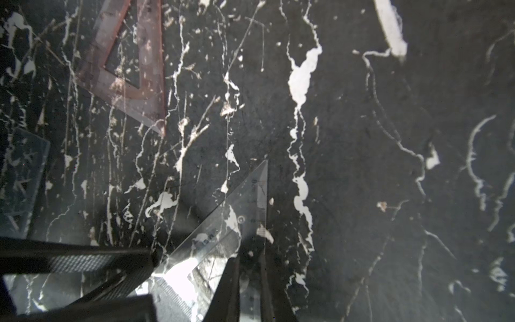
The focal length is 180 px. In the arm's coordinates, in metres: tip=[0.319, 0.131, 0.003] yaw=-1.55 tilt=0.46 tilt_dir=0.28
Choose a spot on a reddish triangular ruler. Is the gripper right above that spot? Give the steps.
Reddish triangular ruler: pixel (151, 69)
Spot straight below the gripper: (259, 267)
Gap right in the picture: about -0.058 m
Gap up in the picture: about 0.097 m
Picture right, in the arm's axes = (cos(yaw), sin(yaw)) = (cos(-1.55), sin(-1.55)) = (0.021, -1.000)
Picture up, in the arm's axes = (-sin(yaw), cos(yaw)) = (1.000, 0.021)
Move = gap right * picture right + gap up * picture up = -0.058 * (0.021, -1.000) + 0.097 * (1.000, 0.021) = (0.096, 0.060) m
Target = tip + move = (0.319, 0.131) + (0.096, 0.060) = (0.415, 0.191) m
Length of the move = sqrt(0.096^2 + 0.060^2) = 0.113 m
Lined up (within 0.02 m)? 0.113 >= 0.02, so no
